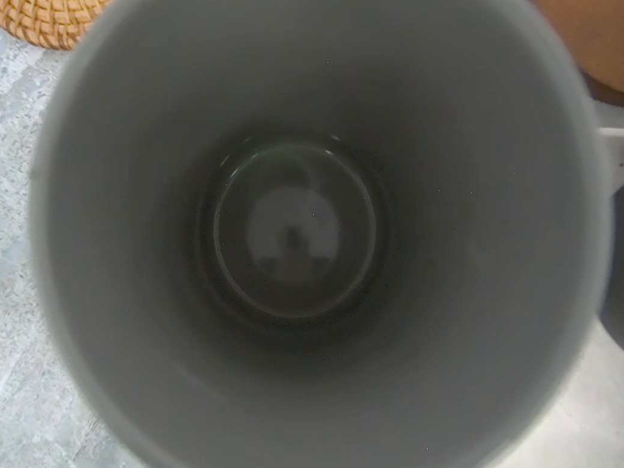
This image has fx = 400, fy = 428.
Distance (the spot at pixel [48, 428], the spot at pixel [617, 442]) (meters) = 0.232
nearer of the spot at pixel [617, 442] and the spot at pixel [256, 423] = spot at pixel [256, 423]
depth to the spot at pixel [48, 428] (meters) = 0.165
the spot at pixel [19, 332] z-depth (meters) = 0.163
